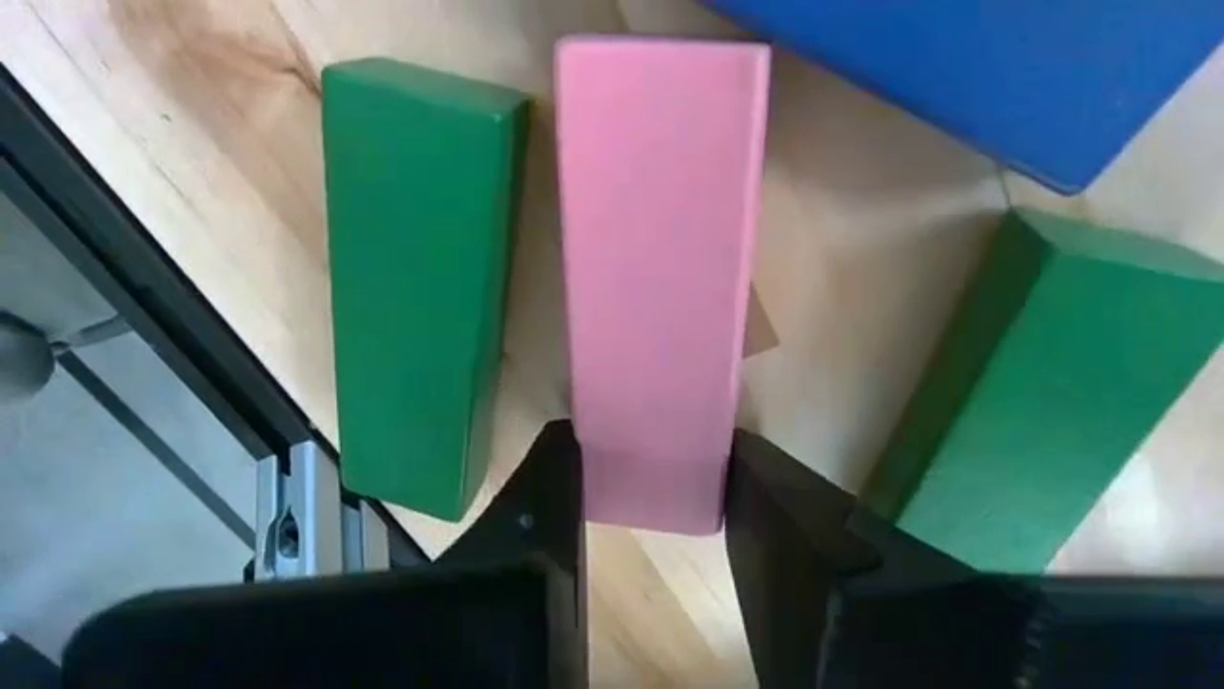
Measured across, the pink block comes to 2.5 centimetres.
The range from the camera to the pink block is 8.2 centimetres.
